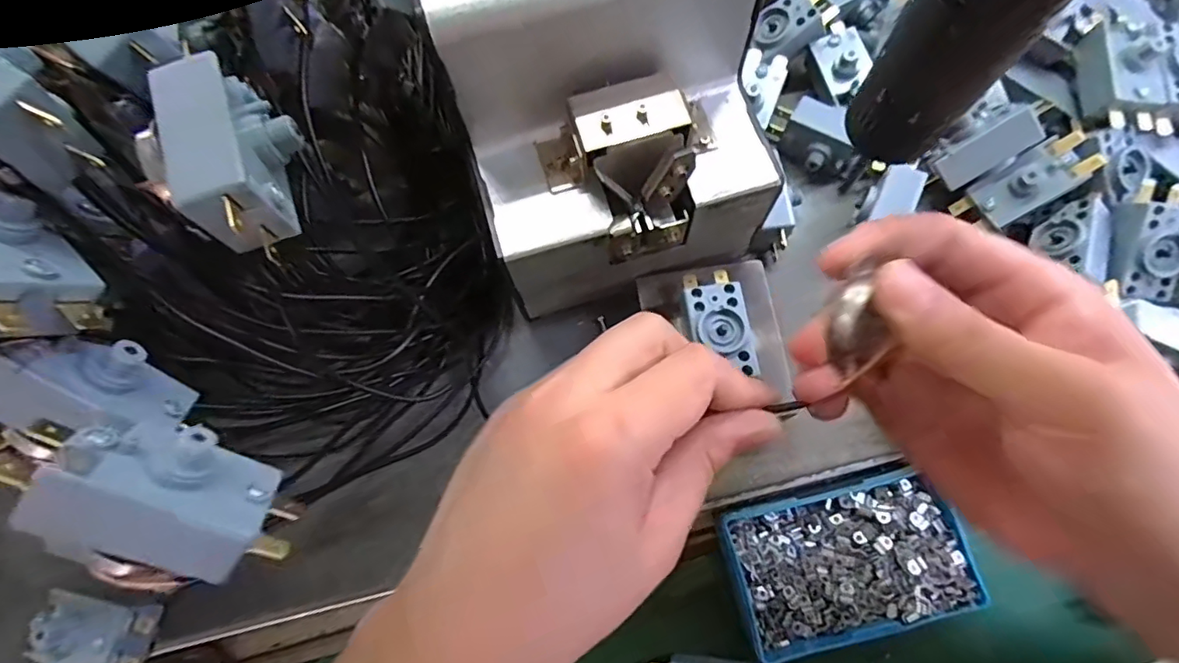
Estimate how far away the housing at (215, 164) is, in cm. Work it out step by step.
Edges: (212, 51), (212, 237)
Actual size ≈ 5.2 cm
Apparent size = 237 − 51 = 186 px
Focal length ≈ 550 px
Distance from the camera = focal length × actual size / apparent size = 550 × 5.2 / 186 = 15.4 cm
